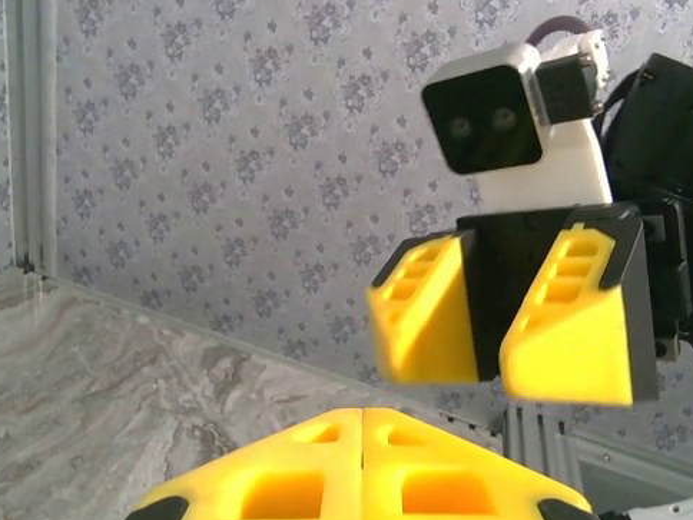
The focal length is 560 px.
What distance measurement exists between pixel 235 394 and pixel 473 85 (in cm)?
56.5

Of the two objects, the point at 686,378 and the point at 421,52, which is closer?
the point at 421,52

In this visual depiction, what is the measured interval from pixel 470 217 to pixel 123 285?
738 millimetres

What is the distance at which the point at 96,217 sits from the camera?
31.94 inches

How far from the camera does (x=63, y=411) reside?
0.61 m

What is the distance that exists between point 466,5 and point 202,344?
1.723 feet

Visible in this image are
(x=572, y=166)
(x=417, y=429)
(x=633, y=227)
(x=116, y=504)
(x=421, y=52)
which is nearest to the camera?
(x=417, y=429)

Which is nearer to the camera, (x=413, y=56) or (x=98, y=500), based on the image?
(x=98, y=500)

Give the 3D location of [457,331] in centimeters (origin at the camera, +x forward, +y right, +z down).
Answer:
(20.9, 4.1, 2.6)

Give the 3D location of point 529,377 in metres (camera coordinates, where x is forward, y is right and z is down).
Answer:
(0.152, 0.049, 0.031)

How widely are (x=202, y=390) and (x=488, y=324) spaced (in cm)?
52.2

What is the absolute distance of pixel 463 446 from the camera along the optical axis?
0.254 feet

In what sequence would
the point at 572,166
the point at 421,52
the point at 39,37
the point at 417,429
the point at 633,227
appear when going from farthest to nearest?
the point at 39,37, the point at 421,52, the point at 572,166, the point at 633,227, the point at 417,429

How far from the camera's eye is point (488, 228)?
8.91 inches

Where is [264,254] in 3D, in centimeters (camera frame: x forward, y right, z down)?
(77.6, -11.3, -0.8)

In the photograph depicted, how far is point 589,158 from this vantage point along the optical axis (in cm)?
20.9

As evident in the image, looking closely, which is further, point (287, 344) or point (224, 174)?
point (287, 344)

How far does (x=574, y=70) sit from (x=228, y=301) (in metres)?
0.69

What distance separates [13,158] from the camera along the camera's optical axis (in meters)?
0.75

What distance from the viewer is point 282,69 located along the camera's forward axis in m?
0.66

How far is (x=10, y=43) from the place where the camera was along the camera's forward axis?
2.231 feet

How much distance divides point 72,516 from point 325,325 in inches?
15.19

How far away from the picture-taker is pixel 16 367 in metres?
0.65
